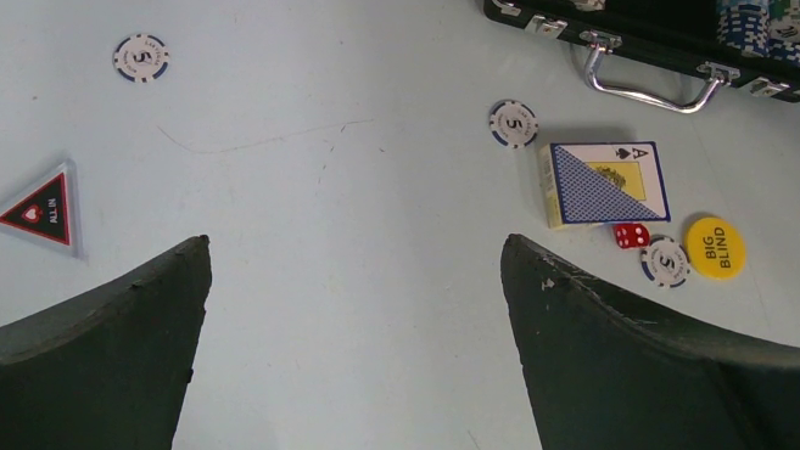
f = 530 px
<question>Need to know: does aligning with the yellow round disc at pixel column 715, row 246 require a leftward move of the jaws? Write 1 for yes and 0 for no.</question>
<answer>0</answer>
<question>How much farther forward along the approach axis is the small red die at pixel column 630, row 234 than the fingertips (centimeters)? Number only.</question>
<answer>15.0</answer>
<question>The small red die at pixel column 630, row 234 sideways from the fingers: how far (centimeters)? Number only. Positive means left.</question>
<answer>-21.4</answer>
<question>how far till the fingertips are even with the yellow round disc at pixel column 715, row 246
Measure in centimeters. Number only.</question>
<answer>14.6</answer>
